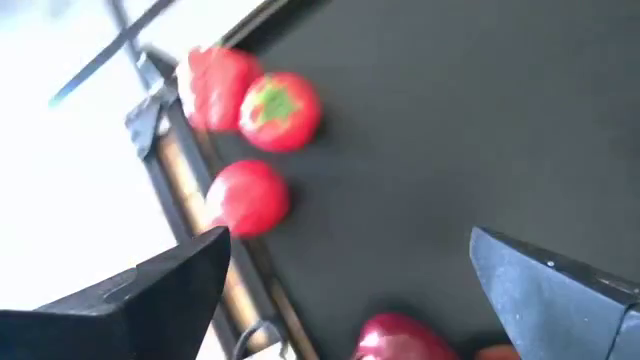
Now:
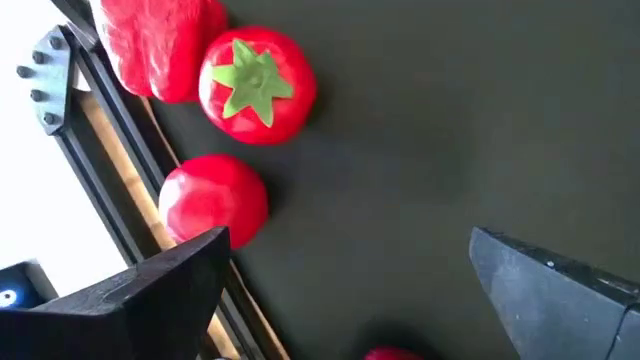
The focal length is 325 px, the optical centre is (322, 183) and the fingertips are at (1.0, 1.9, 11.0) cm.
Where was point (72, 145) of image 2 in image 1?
[153, 169]
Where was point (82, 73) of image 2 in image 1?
[165, 120]
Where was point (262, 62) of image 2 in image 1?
[283, 90]
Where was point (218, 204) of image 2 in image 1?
[251, 197]
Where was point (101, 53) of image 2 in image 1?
[179, 105]
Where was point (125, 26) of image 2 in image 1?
[199, 78]
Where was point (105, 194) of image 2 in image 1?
[171, 204]
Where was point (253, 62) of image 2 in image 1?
[278, 90]
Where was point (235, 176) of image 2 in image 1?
[263, 177]
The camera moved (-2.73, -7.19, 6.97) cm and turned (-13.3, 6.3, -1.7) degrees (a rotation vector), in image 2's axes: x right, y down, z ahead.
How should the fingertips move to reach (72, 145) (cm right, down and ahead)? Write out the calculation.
Match in image 1: (153, 169)
Lens distortion: small
With the camera's turn undone = (153, 169) rotated by (13.3, -6.3, 1.7) degrees = (98, 81)
Disparity in y = 81 - 145 = -64 px
Pixels from centre = 81 - 183 = -102 px
Depth = (focal length * move down - pixels from centre * move ahead) / disparity = (325 * (-7.19) - (-102) * 6.97) / (-64) = (-2336.75 - (-710.94)) / (-64) = -1625.81 / (-64) = 25.4 cm
Right of the camera ~ -19.8 cm
Down from the camera ~ -3.0 cm
Offset = (right, down, depth) - fingertips = (-19.8, -3.0, 25.4) - (1.0, 1.9, 11.0) = (-20.8, -4.9, 14.4) cm
Between the fingers? no
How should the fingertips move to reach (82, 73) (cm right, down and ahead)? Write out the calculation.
Match in image 1: (165, 120)
Lens distortion: small
With the camera's turn undone = (165, 120) rotated by (13.3, -6.3, 1.7) degrees = (106, 23)
Disparity in y = 23 - 73 = -50 px
Pixels from centre = 23 - 183 = -160 px
Depth = (focal length * move down - pixels from centre * move ahead) / disparity = (325 * (-7.19) - (-160) * 6.97) / (-50) = (-2336.75 - (-1115.2)) / (-50) = -1221.55 / (-50) = 24.4 cm
Right of the camera ~ -18.3 cm
Down from the camera ~ -8.4 cm
Offset = (right, down, depth) - fingertips = (-18.3, -8.4, 24.4) - (1.0, 1.9, 11.0) = (-19.3, -10.3, 13.4) cm
Between the fingers? no
